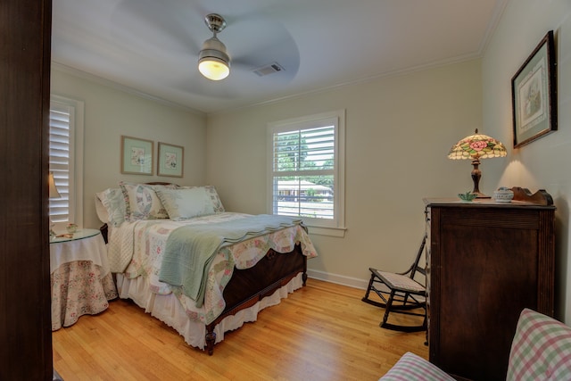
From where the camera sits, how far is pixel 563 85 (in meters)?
1.03

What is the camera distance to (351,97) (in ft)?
9.48

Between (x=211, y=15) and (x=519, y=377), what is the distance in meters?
2.53

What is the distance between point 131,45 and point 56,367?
2.55m

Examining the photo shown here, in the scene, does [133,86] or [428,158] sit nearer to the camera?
[428,158]

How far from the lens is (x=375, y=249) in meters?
2.74

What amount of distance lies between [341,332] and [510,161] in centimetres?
179

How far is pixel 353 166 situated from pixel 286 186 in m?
0.95

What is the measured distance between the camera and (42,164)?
0.54m

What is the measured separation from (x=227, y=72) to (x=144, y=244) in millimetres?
1728

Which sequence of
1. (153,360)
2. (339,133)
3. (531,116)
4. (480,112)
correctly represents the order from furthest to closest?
(339,133) > (480,112) > (153,360) > (531,116)

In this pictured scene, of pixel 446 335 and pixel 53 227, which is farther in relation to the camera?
pixel 53 227

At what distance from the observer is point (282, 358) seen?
1661mm

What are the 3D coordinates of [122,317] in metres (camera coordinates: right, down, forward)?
(-1.47, 1.15, 2.14)

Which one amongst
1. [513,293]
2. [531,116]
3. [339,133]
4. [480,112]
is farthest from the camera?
[339,133]

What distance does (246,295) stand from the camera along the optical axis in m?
2.02

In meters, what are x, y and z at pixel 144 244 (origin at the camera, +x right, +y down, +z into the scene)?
(-1.31, 0.51, 2.21)

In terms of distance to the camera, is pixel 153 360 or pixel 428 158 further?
pixel 428 158

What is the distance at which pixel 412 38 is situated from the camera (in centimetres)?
206

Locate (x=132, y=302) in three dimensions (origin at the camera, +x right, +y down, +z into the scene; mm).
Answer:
(-1568, 1152, 2428)

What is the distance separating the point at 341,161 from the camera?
2.93 meters

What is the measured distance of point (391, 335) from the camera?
1927mm

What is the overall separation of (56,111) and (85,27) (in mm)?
1048
